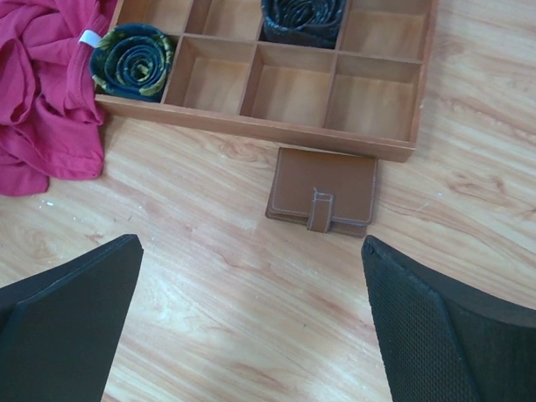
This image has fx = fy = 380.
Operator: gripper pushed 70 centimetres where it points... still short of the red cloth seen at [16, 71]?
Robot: Nope
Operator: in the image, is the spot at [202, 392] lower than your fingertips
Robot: Yep.
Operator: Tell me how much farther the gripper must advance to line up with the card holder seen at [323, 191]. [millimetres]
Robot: The card holder seen at [323, 191]: 167 millimetres.
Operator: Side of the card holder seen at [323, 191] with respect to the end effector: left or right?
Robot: Easy: right.
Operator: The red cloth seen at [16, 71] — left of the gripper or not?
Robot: Yep
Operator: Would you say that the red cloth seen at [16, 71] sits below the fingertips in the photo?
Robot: Nope.
